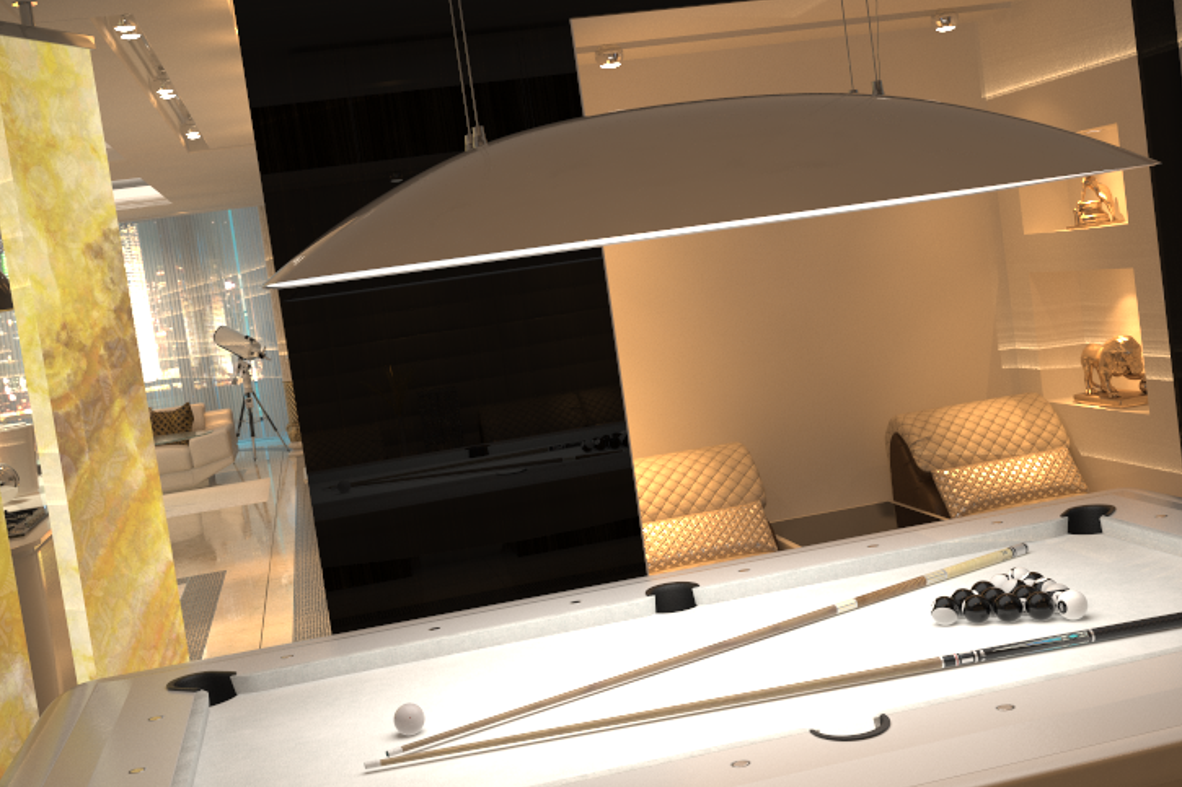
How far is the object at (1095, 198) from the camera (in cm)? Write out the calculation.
Edge pixels: (1072, 212), (1125, 212)
Actual size: about 20.2 cm
Size in the image = 1125 - 1072 = 53 px
Focal length: about 1450 px
Distance = focal length * actual size / size in the image = 1450 * 20.2 / 53 = 552.6 cm
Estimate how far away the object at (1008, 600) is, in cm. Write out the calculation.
Edge pixels: (932, 606), (1086, 598)
Actual size: about 30.3 cm
Size in the image = sqrt((1086 - 932)^2 + (606 - 598)^2) = 154 px
Distance = focal length * actual size / size in the image = 1450 * 30.3 / 154 = 285.3 cm
